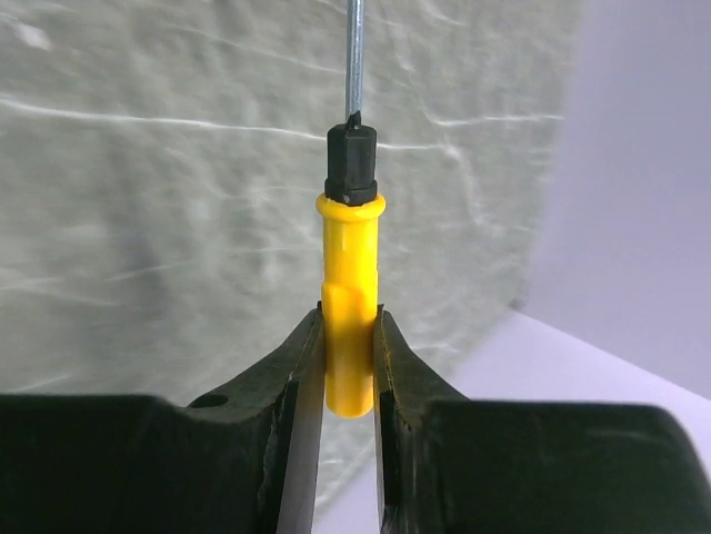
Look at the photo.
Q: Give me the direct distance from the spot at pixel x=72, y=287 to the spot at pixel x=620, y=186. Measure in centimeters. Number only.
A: 64.5
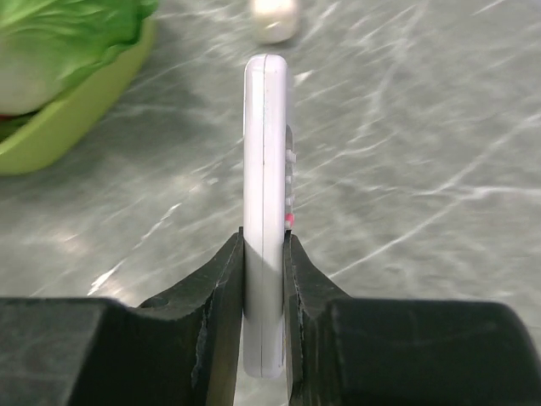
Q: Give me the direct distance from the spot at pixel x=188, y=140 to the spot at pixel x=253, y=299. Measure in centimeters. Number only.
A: 26.8
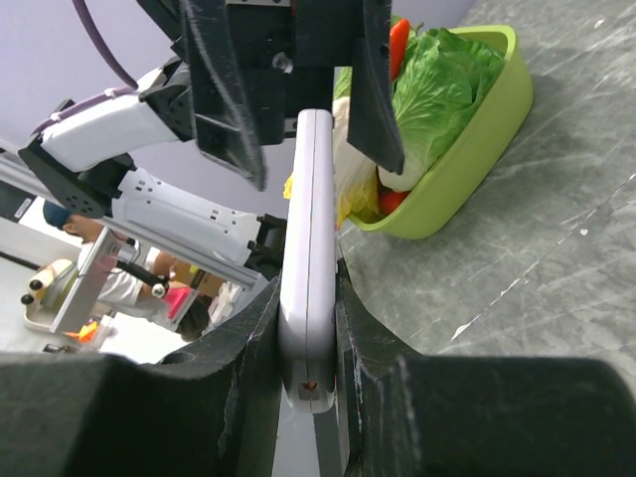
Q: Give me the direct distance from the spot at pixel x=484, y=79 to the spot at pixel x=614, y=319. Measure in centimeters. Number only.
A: 22.2
